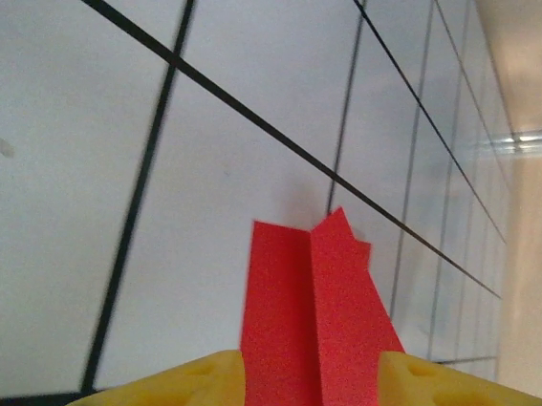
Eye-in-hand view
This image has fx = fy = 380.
Input: Can you tell me the distance from the gripper's fingers to the paper plane at column 315, row 325? Report lengths in mm. Leave out the unit.
Output: 89
